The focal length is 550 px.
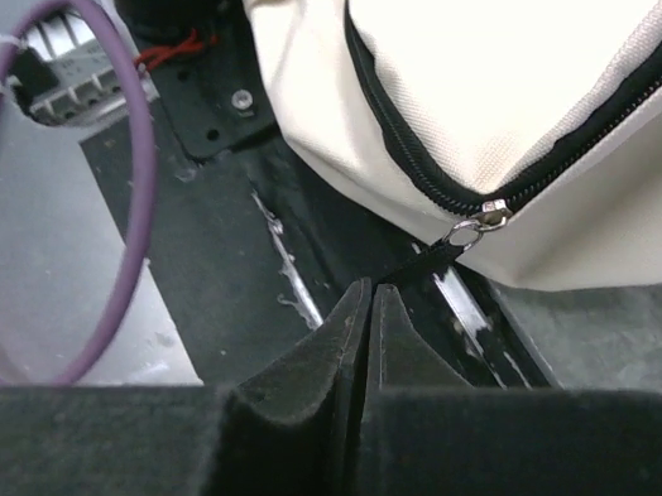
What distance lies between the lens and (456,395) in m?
0.033

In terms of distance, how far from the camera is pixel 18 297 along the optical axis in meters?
0.267

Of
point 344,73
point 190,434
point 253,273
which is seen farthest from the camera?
point 253,273

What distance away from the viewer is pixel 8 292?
0.269 meters

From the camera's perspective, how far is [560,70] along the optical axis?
135 mm

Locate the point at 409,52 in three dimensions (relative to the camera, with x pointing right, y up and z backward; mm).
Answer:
(24, 59, -162)

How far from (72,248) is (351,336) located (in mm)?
207

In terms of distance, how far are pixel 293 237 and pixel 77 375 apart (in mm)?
107

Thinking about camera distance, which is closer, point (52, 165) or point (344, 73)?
point (344, 73)

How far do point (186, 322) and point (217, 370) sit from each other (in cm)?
2.6

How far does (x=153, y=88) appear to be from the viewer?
293 mm

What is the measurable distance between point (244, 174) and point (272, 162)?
0.014 metres

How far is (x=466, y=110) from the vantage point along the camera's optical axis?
0.149 m

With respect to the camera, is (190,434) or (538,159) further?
(538,159)

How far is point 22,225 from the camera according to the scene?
10.99 inches

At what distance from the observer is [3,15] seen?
32.6 centimetres

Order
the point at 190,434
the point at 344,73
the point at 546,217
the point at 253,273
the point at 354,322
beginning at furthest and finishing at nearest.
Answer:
the point at 253,273 → the point at 344,73 → the point at 546,217 → the point at 354,322 → the point at 190,434

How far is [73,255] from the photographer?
0.882ft

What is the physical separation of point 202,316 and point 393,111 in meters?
0.132

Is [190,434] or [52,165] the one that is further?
[52,165]

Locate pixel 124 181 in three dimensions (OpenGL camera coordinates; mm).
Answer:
(-99, 33, -276)

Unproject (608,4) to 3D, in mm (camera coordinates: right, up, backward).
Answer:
(71, 62, -131)

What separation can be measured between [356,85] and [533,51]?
0.214 feet
